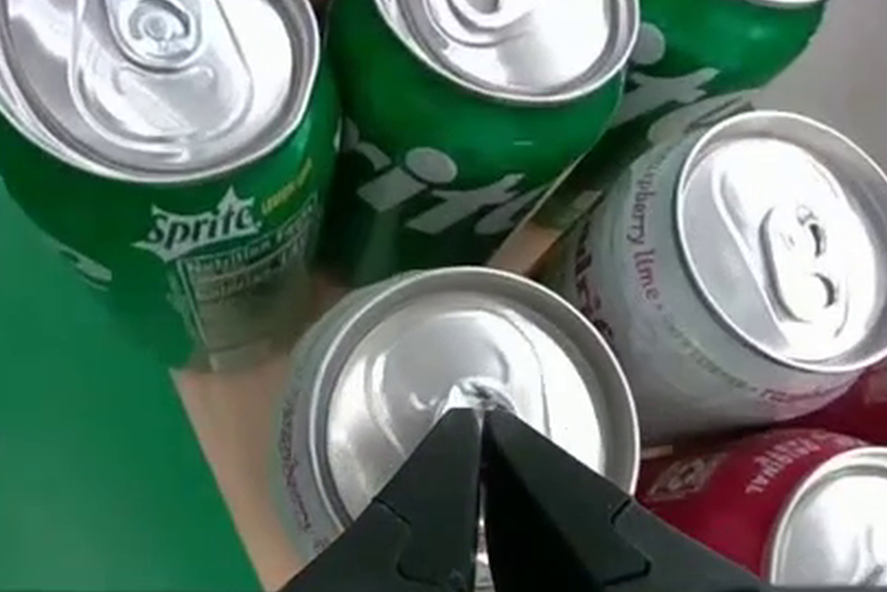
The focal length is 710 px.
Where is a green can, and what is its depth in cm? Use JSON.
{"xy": [482, 25], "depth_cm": 12.8}
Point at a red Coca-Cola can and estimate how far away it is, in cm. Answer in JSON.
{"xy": [828, 509], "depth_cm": 11.9}
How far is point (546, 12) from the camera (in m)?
0.13
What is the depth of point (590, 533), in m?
0.07
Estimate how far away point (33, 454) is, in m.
0.34
